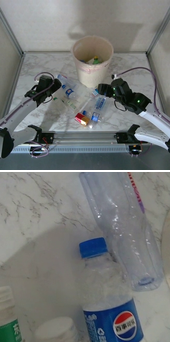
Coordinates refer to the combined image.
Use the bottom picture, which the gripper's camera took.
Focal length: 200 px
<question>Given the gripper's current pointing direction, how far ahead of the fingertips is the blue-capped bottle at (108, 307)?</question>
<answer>2.8 in forward.</answer>
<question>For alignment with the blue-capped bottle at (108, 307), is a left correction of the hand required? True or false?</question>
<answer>False</answer>
